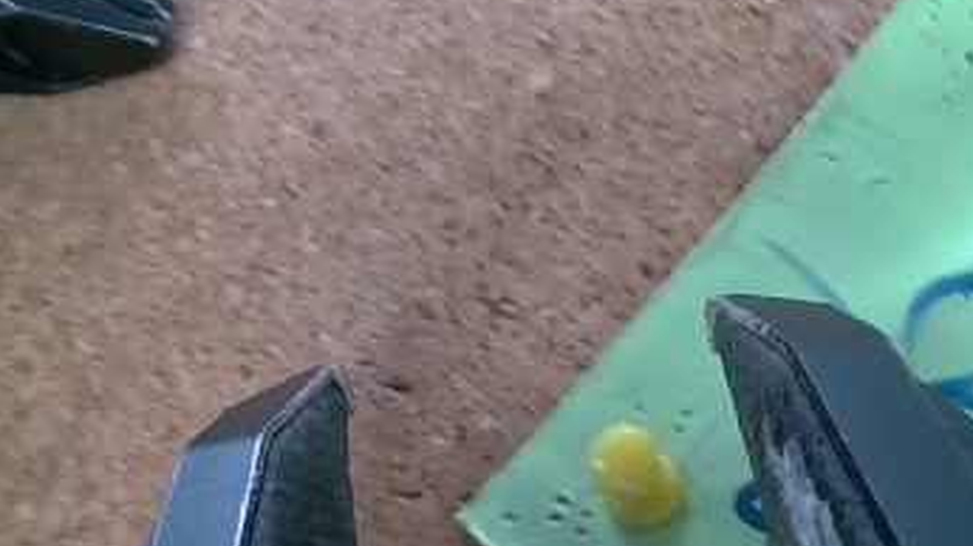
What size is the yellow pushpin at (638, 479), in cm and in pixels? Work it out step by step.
Real size ≈ 1.1 cm
Edges: (611, 426), (661, 524)
Apparent size = √((661 − 611)² + (524 − 426)²) = 110 px
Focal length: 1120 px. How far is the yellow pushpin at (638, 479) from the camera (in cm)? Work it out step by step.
Distance = focal length × real size ÷ apparent size = 1120 × 1.1 ÷ 110 = 11.2 cm
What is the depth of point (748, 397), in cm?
10.8
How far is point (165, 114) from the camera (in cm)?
14.9
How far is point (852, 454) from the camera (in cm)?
7.6
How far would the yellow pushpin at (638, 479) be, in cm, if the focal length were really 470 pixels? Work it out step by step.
Distance = focal length × real size ÷ apparent size = 470 × 1.1 ÷ 110 = 4.7 cm
